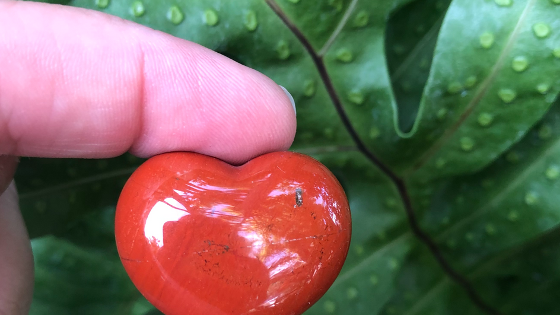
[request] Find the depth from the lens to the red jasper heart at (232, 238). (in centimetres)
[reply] 9.7
